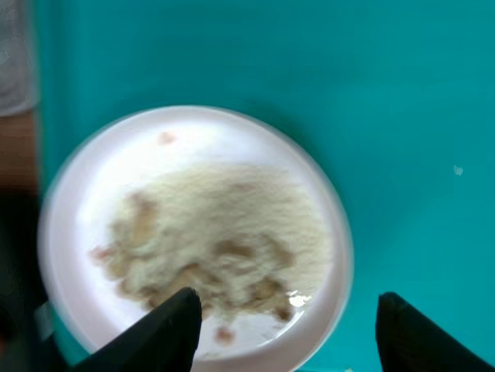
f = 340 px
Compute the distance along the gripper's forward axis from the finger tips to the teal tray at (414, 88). About 0.138 metres.
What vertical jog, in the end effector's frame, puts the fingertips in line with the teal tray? 0.037 metres up.
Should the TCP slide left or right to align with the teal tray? Right.
